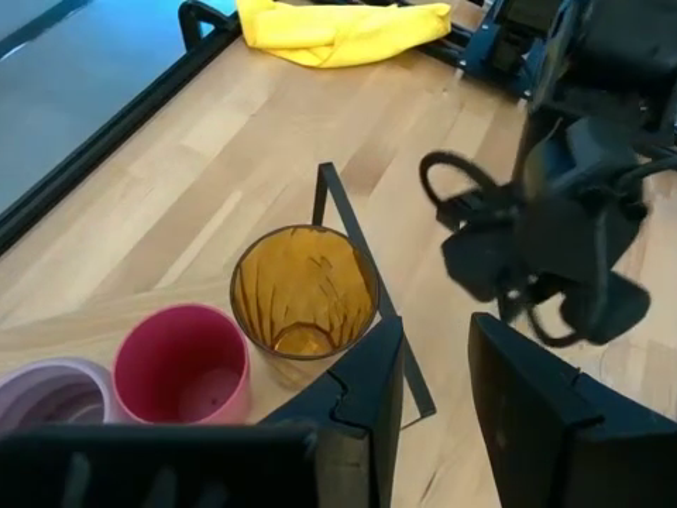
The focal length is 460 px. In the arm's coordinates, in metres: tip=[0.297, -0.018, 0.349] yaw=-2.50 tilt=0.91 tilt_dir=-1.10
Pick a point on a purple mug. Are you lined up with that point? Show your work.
Purple mug: pixel (34, 409)
Spot straight below the gripper: (311, 479)
Offset right in the picture: about -0.194 m
Offset up in the picture: about 0.029 m
Picture right, in the arm's axes = (cos(yaw), sin(yaw)) = (cos(-2.50), sin(-2.50)) = (-0.801, -0.598)
Picture up, in the arm's axes = (-sin(yaw), cos(yaw)) = (0.598, -0.801)
Move = offset right * picture right + offset up * picture up = -0.194 * (-0.801, -0.598) + 0.029 * (0.598, -0.801) = (0.173, 0.093) m
Goal = tip + move = (0.297, -0.018) + (0.173, 0.093) = (0.470, 0.075) m
Length of the move = sqrt(0.173^2 + 0.093^2) = 0.196 m
Lined up (within 0.02 m)? 0.196 >= 0.02, so no
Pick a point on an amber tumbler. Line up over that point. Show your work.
Amber tumbler: pixel (305, 288)
Spot straight below the gripper: (311, 479)
Offset right in the picture: about -0.025 m
Offset up in the picture: about 0.127 m
Picture right, in the arm's axes = (cos(yaw), sin(yaw)) = (cos(-2.50), sin(-2.50)) = (-0.801, -0.598)
Picture up, in the arm's axes = (-sin(yaw), cos(yaw)) = (0.598, -0.801)
Move = offset right * picture right + offset up * picture up = -0.025 * (-0.801, -0.598) + 0.127 * (0.598, -0.801) = (0.096, -0.087) m
Goal = tip + move = (0.297, -0.018) + (0.096, -0.087) = (0.393, -0.105) m
Length of the move = sqrt(0.096^2 + (-0.087)^2) = 0.130 m
Lined up before moving (within 0.02 m)? 0.130 >= 0.02, so no
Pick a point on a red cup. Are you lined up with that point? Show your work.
Red cup: pixel (184, 363)
Spot straight below the gripper: (311, 479)
Offset right in the picture: about -0.107 m
Offset up in the picture: about 0.067 m
Picture right, in the arm's axes = (cos(yaw), sin(yaw)) = (cos(-2.50), sin(-2.50)) = (-0.801, -0.598)
Picture up, in the arm's axes = (-sin(yaw), cos(yaw)) = (0.598, -0.801)
Move = offset right * picture right + offset up * picture up = -0.107 * (-0.801, -0.598) + 0.067 * (0.598, -0.801) = (0.126, 0.010) m
Goal = tip + move = (0.297, -0.018) + (0.126, 0.010) = (0.423, -0.008) m
Length of the move = sqrt(0.126^2 + 0.010^2) = 0.126 m
Lined up (within 0.02 m)? 0.126 >= 0.02, so no
